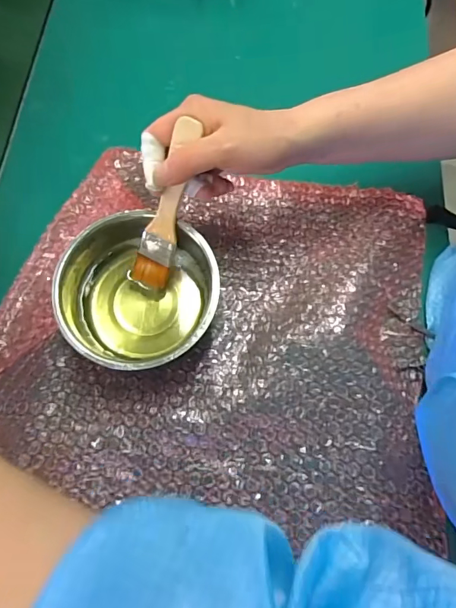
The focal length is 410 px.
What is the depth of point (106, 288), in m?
0.31
